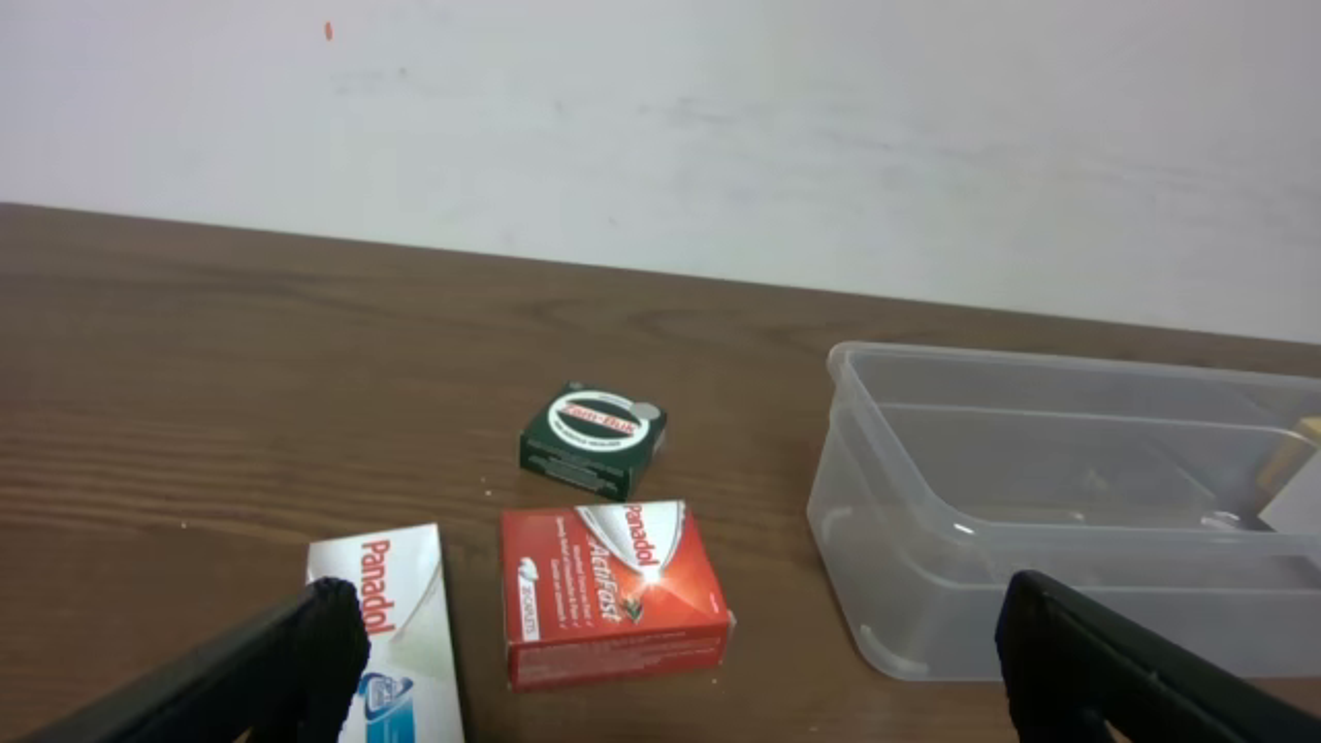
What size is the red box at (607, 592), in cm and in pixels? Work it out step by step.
Actual size ≈ 8.5 cm
Opposite edges: (505, 601), (717, 583)
Apparent size = √((717 − 505)² + (601 − 583)²) = 213 px
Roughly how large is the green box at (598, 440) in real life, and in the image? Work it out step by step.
Actual size ≈ 6.8 cm
Opposite edges: (533, 417), (650, 458)
Apparent size = √((650 − 533)² + (458 − 417)²) = 124 px
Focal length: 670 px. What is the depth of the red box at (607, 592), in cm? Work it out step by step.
Depth = focal length × actual size / apparent size = 670 × 8.5 / 213 = 26.7 cm
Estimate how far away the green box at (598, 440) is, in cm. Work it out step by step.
Depth = focal length × actual size / apparent size = 670 × 6.8 / 124 = 36.7 cm
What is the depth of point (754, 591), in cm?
31.9
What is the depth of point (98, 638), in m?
0.252
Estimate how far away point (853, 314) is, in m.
0.604
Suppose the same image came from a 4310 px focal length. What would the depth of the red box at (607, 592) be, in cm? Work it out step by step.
Depth = focal length × actual size / apparent size = 4310 × 8.5 / 213 = 172.0 cm
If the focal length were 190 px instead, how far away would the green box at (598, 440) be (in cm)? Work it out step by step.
Depth = focal length × actual size / apparent size = 190 × 6.8 / 124 = 10.4 cm
